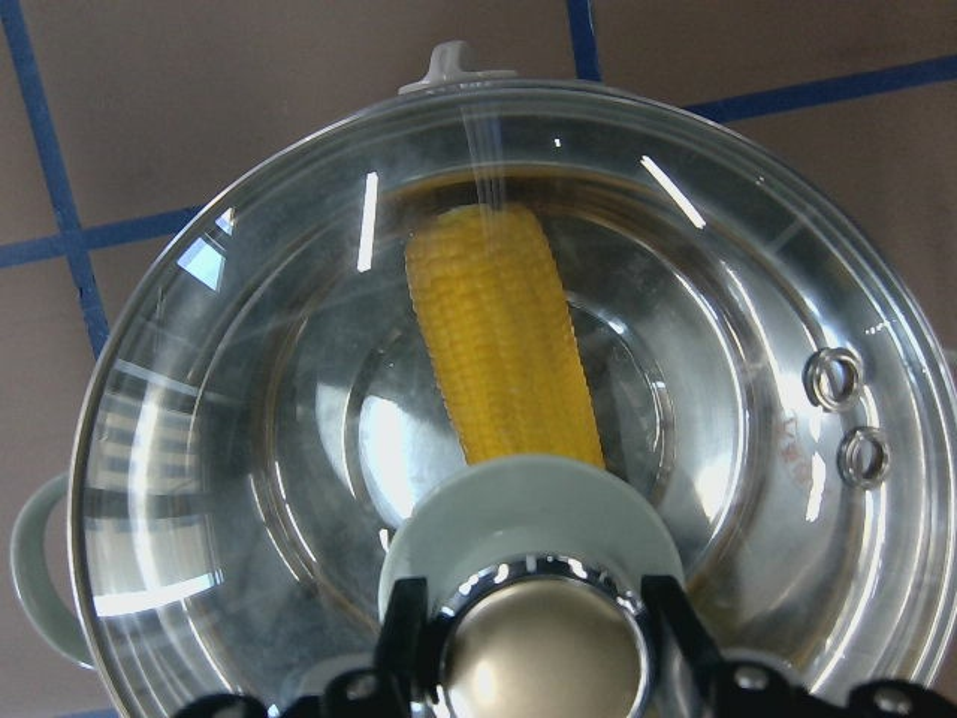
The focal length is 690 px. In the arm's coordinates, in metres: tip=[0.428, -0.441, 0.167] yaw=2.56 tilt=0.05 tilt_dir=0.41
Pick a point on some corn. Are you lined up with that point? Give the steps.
Corn: at (486, 292)
Spot straight below the gripper: (534, 614)
Error right in the picture ~ -0.012 m
Error up in the picture ~ 0.071 m
Picture right, in the arm's axes = (cos(yaw), sin(yaw)) = (cos(2.56), sin(2.56)) = (-0.836, 0.549)
Picture up, in the arm's axes = (-sin(yaw), cos(yaw)) = (-0.549, -0.836)
Move = error right * picture right + error up * picture up = -0.012 * (-0.836, 0.549) + 0.071 * (-0.549, -0.836) = (-0.029, -0.066) m
New position = tip + move = (0.428, -0.441) + (-0.029, -0.066) = (0.399, -0.507) m
Distance to move = sqrt((-0.029)**2 + (-0.066)**2) = 0.072 m
Lined up (within 0.02 m)? 0.072 >= 0.02, so no
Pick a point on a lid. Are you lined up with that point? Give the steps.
Lid: at (266, 430)
Spot straight below the gripper: (534, 614)
Error right in the picture ~ -0.087 m
Error up in the picture ~ 0.025 m
Picture right, in the arm's axes = (cos(yaw), sin(yaw)) = (cos(2.56), sin(2.56)) = (-0.836, 0.549)
Picture up, in the arm's axes = (-sin(yaw), cos(yaw)) = (-0.549, -0.836)
Move = error right * picture right + error up * picture up = -0.087 * (-0.836, 0.549) + 0.025 * (-0.549, -0.836) = (0.059, -0.069) m
New position = tip + move = (0.428, -0.441) + (0.059, -0.069) = (0.487, -0.510) m
Distance to move = sqrt(0.059**2 + (-0.069)**2) = 0.091 m
Lined up (within 0.02 m)? 0.091 >= 0.02, so no
